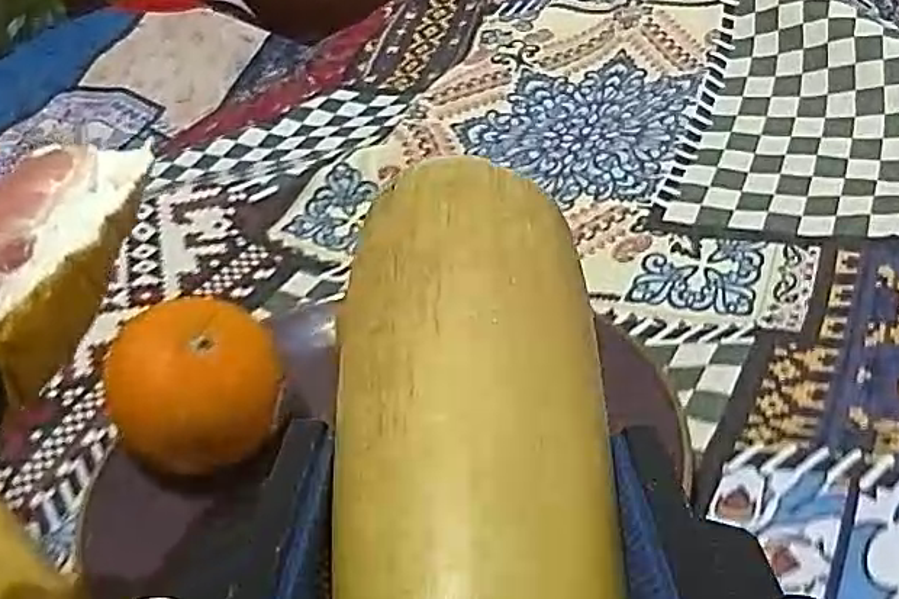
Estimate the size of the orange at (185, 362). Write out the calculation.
Physical size ≈ 5.9 cm
Opposite edges: (163, 302), (224, 468)
Size in the image = √((224 − 163)² + (468 − 302)²) = 177 px
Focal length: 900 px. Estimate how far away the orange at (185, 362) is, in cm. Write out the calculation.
Depth = focal length × physical size ÷ size in the image = 900 × 5.9 ÷ 177 = 30.0 cm
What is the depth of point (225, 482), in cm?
29.0
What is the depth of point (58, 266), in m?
0.17
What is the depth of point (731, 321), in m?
0.32
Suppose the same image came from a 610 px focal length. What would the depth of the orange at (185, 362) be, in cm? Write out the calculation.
Depth = focal length × physical size ÷ size in the image = 610 × 5.9 ÷ 177 = 20.3 cm
